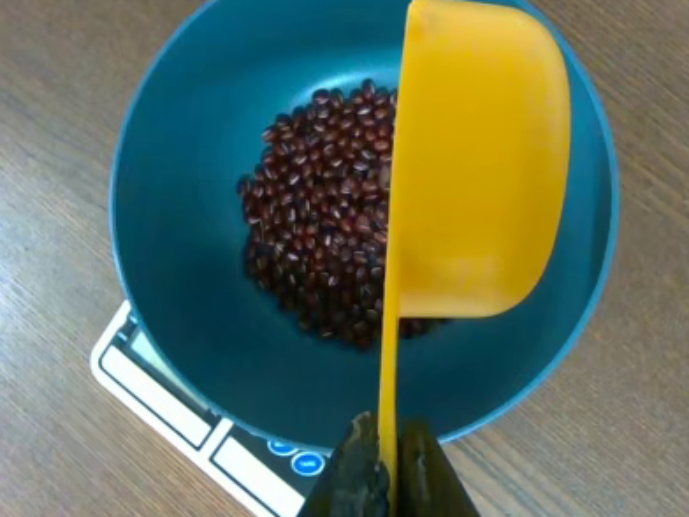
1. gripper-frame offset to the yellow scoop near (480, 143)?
1.5 cm to the right, then 4.3 cm up, then 2.7 cm forward
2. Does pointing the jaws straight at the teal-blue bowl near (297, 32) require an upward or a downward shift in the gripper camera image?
up
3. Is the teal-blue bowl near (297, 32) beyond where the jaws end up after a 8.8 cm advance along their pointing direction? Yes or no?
yes
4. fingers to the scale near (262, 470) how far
20.0 cm
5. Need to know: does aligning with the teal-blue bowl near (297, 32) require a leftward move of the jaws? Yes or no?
yes
